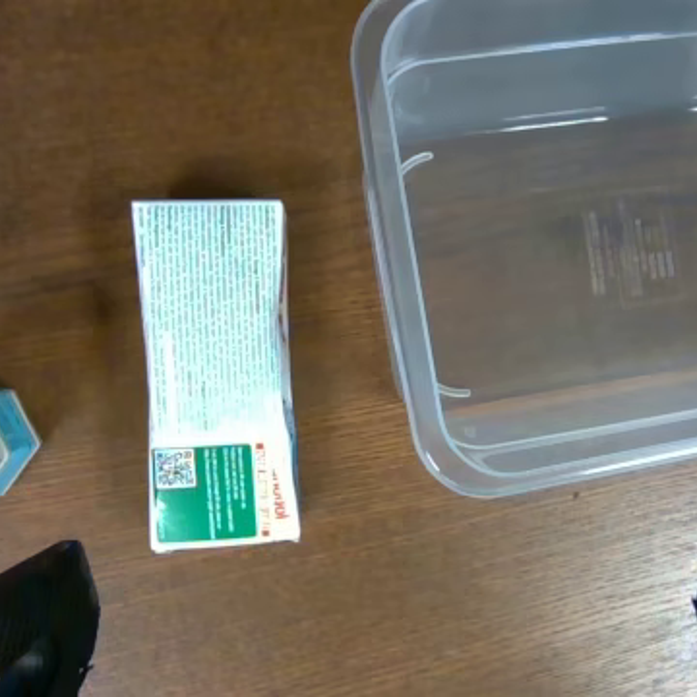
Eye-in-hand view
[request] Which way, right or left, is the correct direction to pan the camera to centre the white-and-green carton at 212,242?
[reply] left
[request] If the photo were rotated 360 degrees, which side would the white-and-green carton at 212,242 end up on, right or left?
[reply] left
